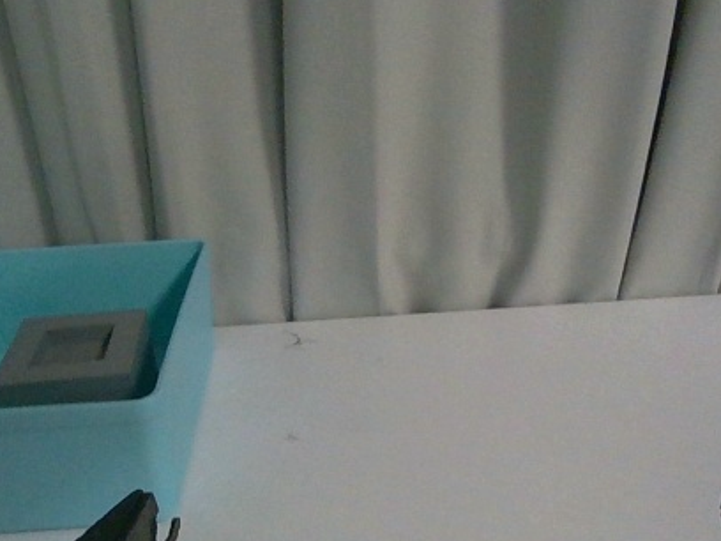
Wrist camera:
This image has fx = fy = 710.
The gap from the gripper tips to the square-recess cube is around 0.424 m.
